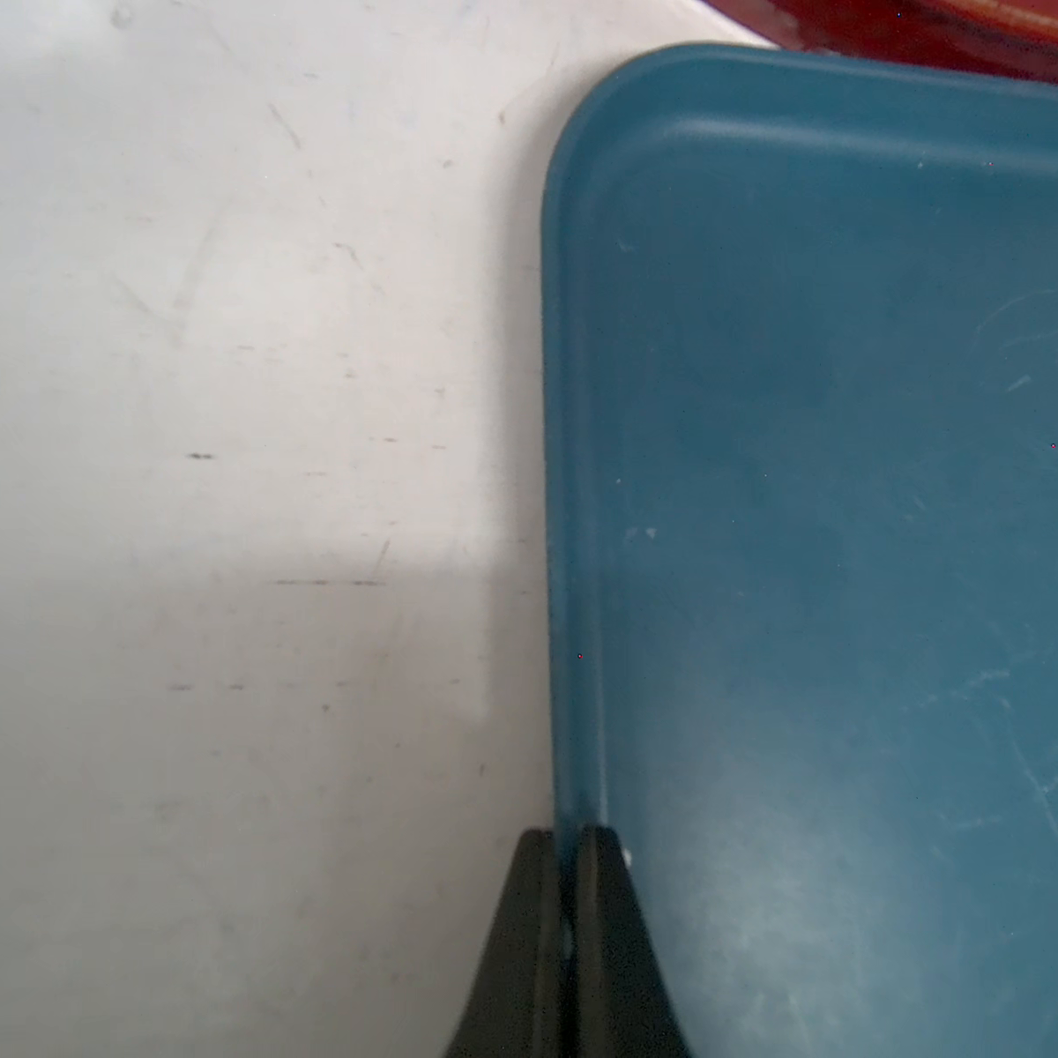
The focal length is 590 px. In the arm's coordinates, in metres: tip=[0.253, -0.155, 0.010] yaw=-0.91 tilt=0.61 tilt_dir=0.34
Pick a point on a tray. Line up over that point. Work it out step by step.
Tray: at (992, 372)
Going straight down, the gripper lands at: (579, 852)
Gap right in the picture: about 0.083 m
Gap up in the picture: about 0.079 m
Picture right, in the arm's axes = (cos(yaw), sin(yaw)) = (cos(-0.91), sin(-0.91)) = (0.614, -0.790)
Picture up, in the arm's axes = (-sin(yaw), cos(yaw)) = (0.790, 0.614)
Move = gap right * picture right + gap up * picture up = 0.083 * (0.614, -0.790) + 0.079 * (0.790, 0.614) = (0.113, -0.017) m
Goal = tip + move = (0.253, -0.155) + (0.113, -0.017) = (0.366, -0.172) m
Length of the move = sqrt(0.113^2 + (-0.017)^2) = 0.114 m
Lined up already (within 0.02 m)? 0.114 >= 0.02, so no
